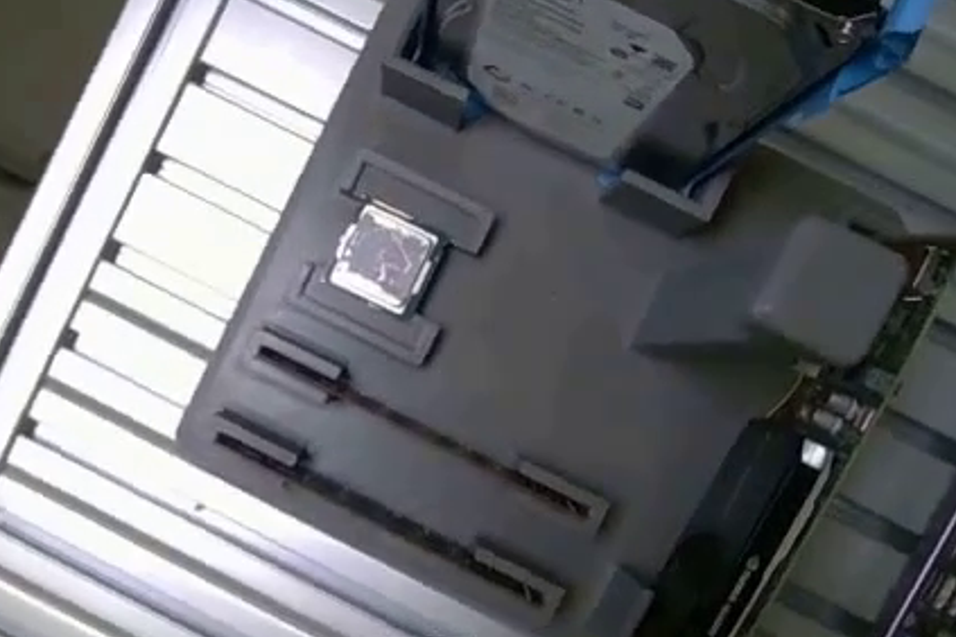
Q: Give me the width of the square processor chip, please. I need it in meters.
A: ~0.036 meters.
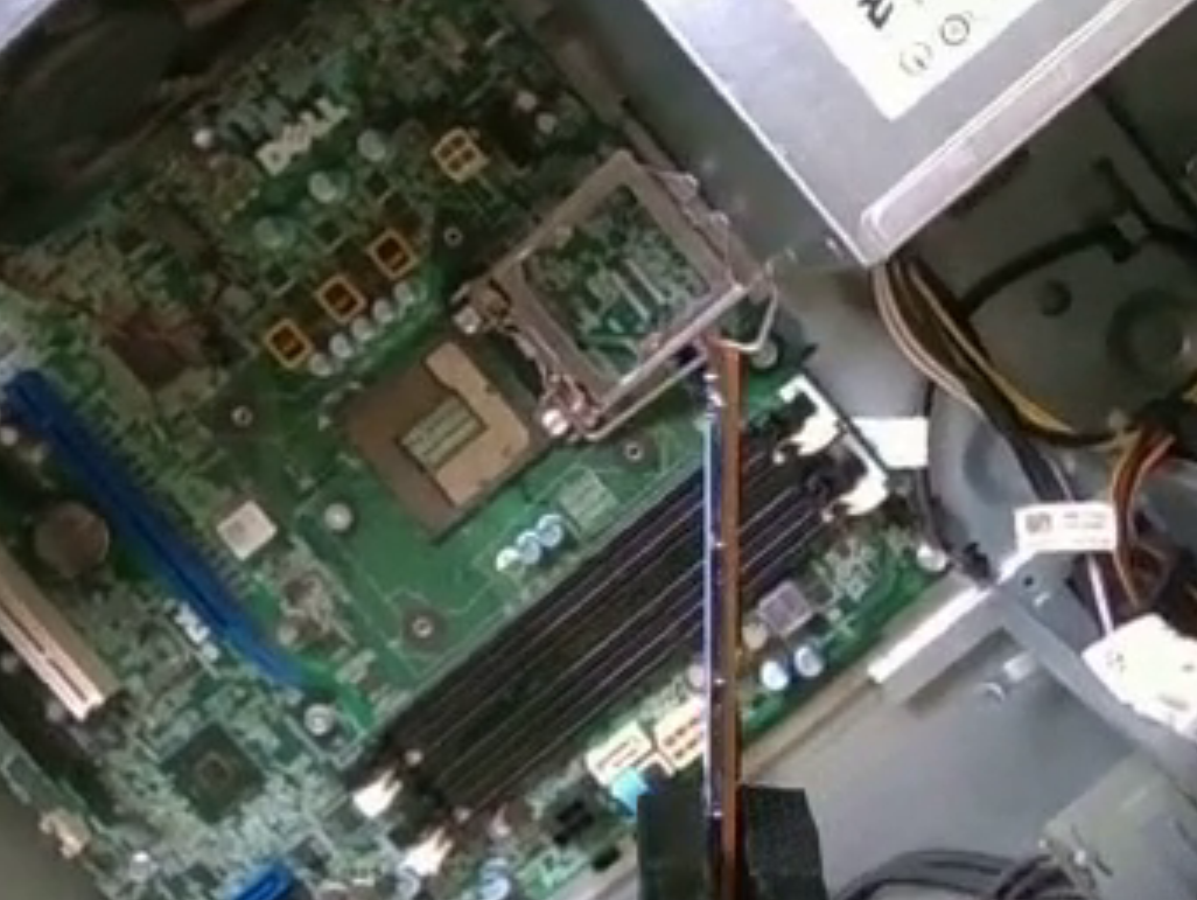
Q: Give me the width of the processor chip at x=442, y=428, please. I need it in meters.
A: ~0.042 meters.
